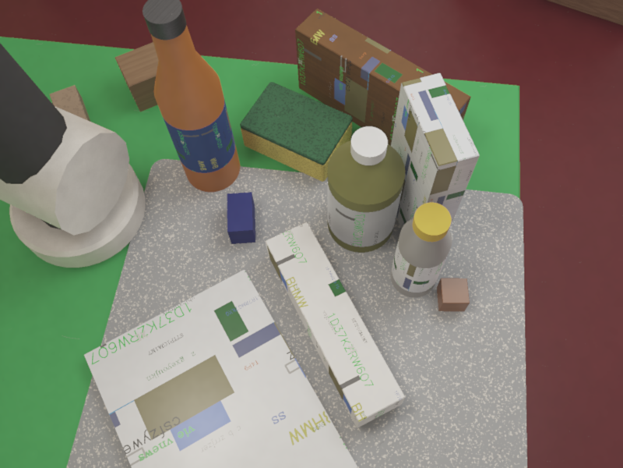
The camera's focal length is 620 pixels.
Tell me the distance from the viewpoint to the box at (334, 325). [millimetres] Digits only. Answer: 560
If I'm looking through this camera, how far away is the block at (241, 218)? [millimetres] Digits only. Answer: 619
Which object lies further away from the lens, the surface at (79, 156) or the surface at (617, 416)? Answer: surface at (617, 416)
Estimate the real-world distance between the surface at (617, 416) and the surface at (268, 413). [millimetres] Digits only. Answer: 1054
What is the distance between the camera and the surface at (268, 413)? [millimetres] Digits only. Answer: 555
